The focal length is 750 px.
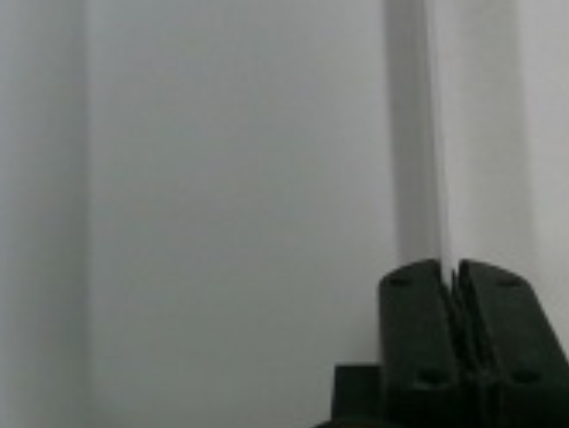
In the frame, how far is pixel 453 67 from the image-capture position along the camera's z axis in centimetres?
15.2

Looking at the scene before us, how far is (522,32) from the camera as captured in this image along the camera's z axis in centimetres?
15.1

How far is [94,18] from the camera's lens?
0.18 metres

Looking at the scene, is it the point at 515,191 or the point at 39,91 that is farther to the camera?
the point at 39,91

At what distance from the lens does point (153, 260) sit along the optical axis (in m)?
0.16

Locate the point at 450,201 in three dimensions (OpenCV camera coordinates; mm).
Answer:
(33, -2, 145)

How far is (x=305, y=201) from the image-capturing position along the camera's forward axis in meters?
0.15

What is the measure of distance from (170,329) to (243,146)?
40 mm

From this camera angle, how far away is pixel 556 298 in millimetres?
138

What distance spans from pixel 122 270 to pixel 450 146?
2.84 inches

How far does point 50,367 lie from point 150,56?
69 millimetres

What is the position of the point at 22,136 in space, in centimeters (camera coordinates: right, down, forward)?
(-5.6, -1.6, 17.4)

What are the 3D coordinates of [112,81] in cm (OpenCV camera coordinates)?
(-3.6, -2.8, 17.2)

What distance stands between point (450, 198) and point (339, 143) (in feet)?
0.08

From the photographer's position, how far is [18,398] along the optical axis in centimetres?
16.1

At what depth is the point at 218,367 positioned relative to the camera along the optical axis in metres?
0.15

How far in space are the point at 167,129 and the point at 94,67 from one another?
22mm

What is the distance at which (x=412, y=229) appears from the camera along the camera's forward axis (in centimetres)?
14.6

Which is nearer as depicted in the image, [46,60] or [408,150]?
[408,150]

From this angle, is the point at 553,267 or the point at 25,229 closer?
the point at 553,267
